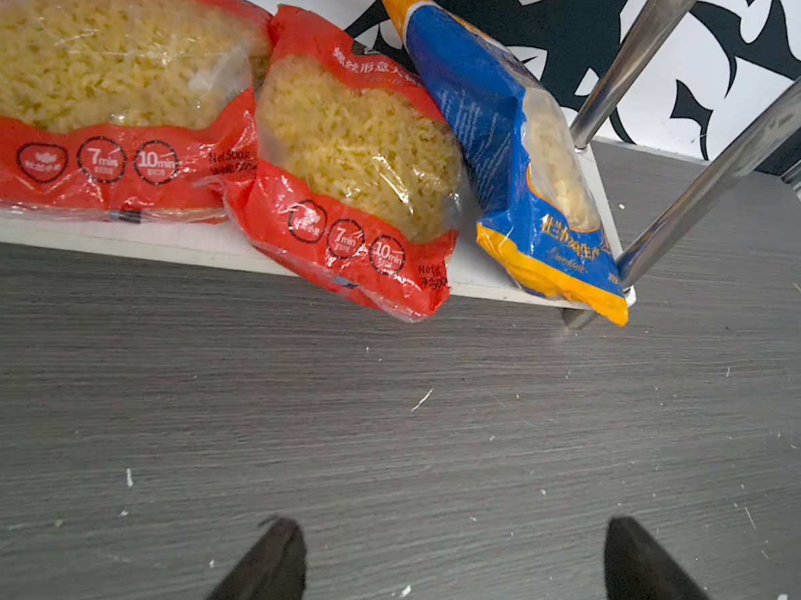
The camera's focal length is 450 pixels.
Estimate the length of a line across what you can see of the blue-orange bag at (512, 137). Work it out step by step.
Physical size ≈ 7.2 cm
Edge pixels: (464, 157), (563, 117)
Apparent size = √((563 − 464)² + (157 − 117)²) = 107 px
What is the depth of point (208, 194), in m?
0.26
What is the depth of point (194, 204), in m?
0.26
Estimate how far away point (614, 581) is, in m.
0.09
